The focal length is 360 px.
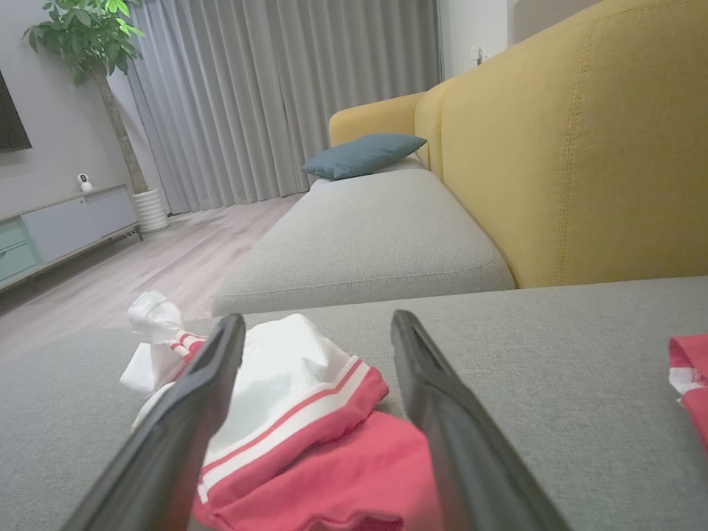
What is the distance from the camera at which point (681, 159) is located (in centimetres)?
47.1

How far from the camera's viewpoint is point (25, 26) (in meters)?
2.439

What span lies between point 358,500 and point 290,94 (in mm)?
3868

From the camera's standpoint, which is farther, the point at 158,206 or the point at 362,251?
the point at 158,206

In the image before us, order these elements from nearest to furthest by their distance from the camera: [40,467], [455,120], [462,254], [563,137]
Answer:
[40,467] → [563,137] → [462,254] → [455,120]

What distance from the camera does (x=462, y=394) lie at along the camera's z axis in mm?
78

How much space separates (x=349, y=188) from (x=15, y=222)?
2.026 m

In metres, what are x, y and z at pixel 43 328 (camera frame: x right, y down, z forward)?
(-1.449, 0.288, 1.508)

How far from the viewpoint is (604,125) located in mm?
472

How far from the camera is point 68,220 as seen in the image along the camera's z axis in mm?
2246

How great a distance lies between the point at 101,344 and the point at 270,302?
274mm

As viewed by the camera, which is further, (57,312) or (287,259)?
(57,312)

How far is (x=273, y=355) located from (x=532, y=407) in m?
0.180

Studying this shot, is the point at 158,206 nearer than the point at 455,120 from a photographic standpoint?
No

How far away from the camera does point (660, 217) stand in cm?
49.7

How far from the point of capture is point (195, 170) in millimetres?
3836

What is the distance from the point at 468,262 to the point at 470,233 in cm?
12.5

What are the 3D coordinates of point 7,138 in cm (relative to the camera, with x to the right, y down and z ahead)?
(-228.6, -85.7, 216.8)

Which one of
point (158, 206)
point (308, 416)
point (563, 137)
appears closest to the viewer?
point (308, 416)

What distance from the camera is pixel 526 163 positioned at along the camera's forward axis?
58.6 centimetres

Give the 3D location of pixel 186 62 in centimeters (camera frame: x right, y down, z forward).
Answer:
(-161.0, -196.4, 347.0)

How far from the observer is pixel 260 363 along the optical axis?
0.696 ft

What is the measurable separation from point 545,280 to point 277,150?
3.534m
